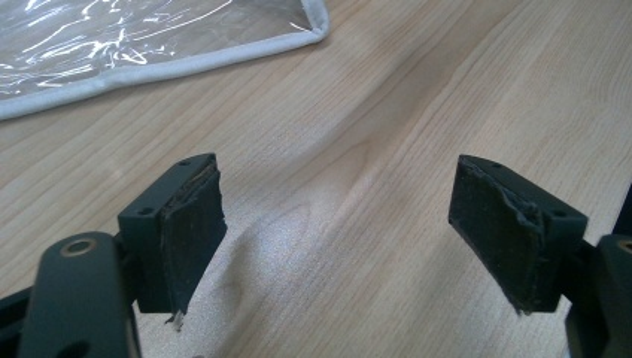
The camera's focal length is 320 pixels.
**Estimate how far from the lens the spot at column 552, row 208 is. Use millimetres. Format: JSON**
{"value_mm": 70}

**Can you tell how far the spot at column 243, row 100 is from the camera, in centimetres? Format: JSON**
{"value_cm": 15.5}

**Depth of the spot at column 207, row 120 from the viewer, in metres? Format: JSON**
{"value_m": 0.149}

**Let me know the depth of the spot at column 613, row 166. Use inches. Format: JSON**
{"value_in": 5.7}

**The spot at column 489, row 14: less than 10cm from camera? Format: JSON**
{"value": false}

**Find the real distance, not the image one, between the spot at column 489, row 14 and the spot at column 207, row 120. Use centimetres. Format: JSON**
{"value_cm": 17.2}

